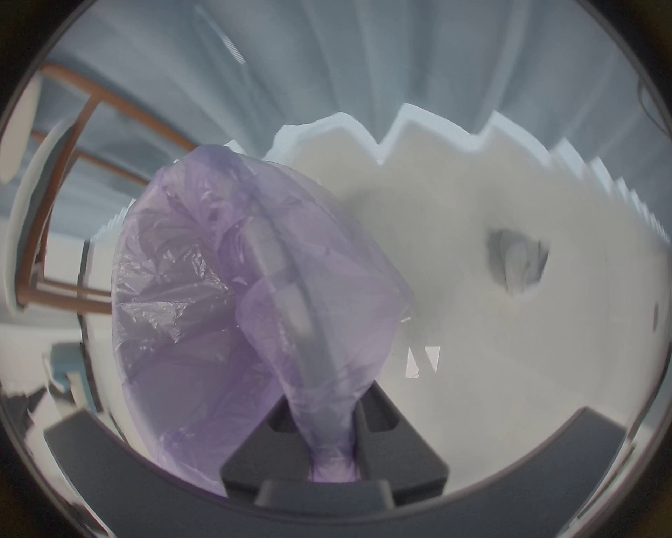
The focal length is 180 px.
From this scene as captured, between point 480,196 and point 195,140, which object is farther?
point 195,140

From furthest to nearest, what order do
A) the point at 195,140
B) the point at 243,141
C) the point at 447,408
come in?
the point at 195,140 → the point at 243,141 → the point at 447,408

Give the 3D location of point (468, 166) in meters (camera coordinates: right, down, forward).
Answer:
(0.253, -0.196, 0.266)

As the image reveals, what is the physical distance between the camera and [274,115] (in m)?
0.275

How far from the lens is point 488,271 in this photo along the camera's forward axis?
245 millimetres

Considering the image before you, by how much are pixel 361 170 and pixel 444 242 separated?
197mm

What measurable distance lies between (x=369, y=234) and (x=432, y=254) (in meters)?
0.109

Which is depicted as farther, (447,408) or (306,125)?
(306,125)

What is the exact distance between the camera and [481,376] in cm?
22.1

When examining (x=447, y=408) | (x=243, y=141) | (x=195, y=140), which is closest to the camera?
(x=447, y=408)

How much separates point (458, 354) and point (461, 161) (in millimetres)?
346

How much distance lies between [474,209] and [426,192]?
0.093 m

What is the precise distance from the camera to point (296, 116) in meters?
0.315

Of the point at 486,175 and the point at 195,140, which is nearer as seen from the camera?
the point at 486,175

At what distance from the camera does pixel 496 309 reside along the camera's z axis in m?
0.232

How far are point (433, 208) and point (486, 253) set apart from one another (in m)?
0.119

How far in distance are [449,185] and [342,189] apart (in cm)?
19.7

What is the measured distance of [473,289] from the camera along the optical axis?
249mm

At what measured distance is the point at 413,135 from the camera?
0.969ft

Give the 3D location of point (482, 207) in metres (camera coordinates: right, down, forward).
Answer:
(0.262, -0.111, 0.257)

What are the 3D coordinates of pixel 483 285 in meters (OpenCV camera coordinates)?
(0.244, 0.026, 0.244)

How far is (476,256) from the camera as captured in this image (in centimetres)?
25.3

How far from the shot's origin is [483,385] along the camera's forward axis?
0.217 m
